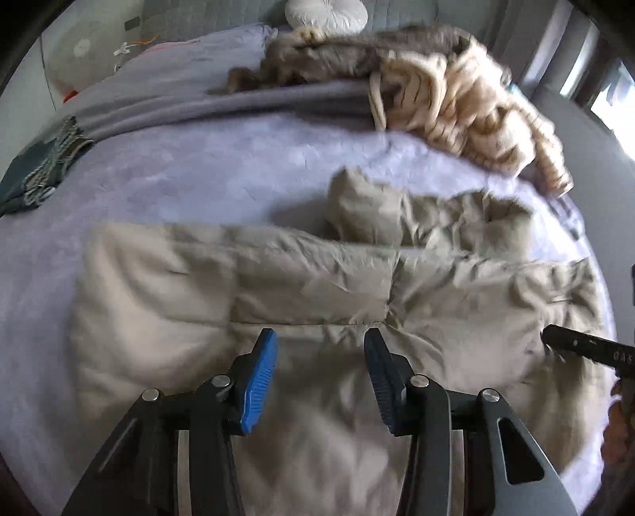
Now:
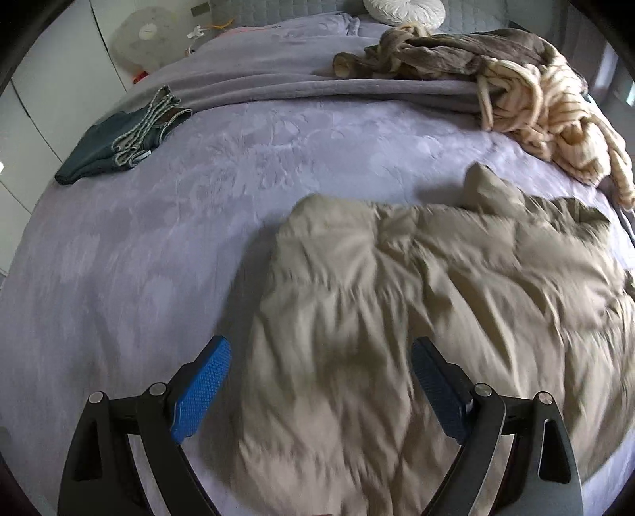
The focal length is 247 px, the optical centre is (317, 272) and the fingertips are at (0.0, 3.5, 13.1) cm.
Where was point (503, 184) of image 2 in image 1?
[375, 190]
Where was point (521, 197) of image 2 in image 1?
[405, 201]
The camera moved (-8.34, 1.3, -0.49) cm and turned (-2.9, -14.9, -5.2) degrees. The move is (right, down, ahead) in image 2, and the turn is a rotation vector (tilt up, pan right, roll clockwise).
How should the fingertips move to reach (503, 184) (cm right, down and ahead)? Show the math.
In image 1: (375, 190)
Lens distortion: too large to triangulate
Depth ≈ 18.3 cm
Right of the camera ≈ 18.5 cm
Down from the camera ≈ -8.8 cm
Offset = (right, down, depth) − fingertips = (18.5, -8.8, 18.3) − (0.0, 3.5, 13.1) = (18.5, -12.3, 5.2) cm
If I closed now, would that point be between the fingertips? no
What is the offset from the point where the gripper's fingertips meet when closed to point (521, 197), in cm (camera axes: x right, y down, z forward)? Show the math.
In image 1: (405, 201)
Lens distortion: too large to triangulate
Depth ≈ 18.5 cm
Right of the camera ≈ 21.5 cm
Down from the camera ≈ -8.0 cm
Offset = (right, down, depth) − fingertips = (21.5, -8.0, 18.5) − (0.0, 3.5, 13.1) = (21.5, -11.5, 5.4) cm
If I closed now, would that point be between the fingertips? no
